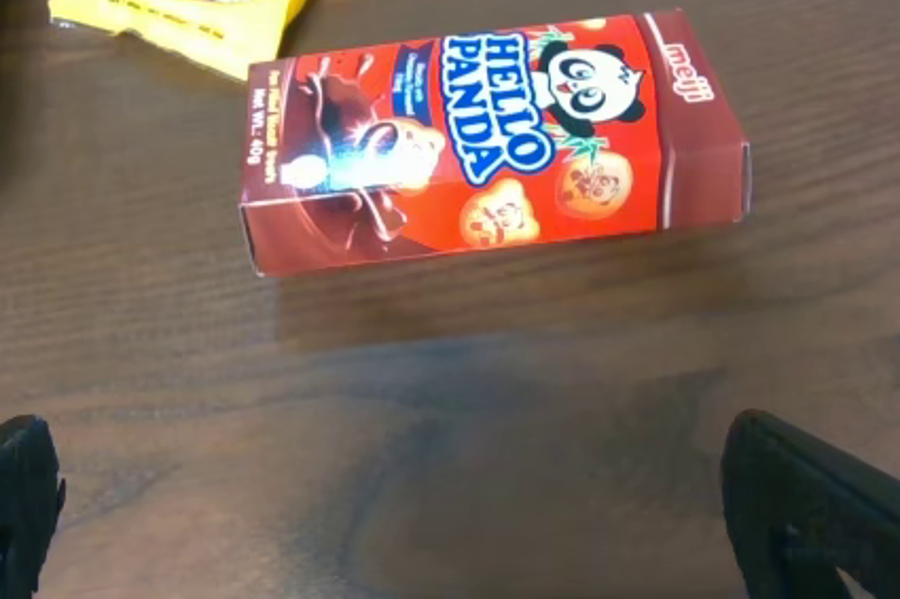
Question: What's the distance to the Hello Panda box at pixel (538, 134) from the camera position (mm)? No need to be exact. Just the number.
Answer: 191

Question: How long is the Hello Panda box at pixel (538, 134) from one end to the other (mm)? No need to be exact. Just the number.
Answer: 137

